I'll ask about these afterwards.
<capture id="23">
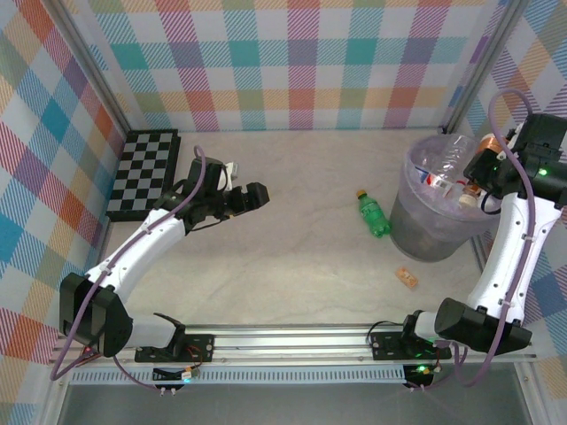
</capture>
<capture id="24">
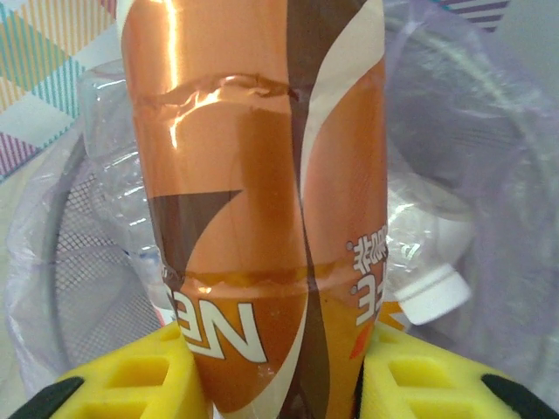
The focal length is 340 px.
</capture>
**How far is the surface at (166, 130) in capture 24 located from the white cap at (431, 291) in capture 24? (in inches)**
6.0 in.

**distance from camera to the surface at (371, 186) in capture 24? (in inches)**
2.8 in.

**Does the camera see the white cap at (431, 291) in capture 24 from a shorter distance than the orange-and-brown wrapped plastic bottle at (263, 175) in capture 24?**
Nope.

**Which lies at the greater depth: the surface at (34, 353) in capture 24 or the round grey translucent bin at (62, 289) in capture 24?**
The round grey translucent bin at (62, 289) in capture 24.

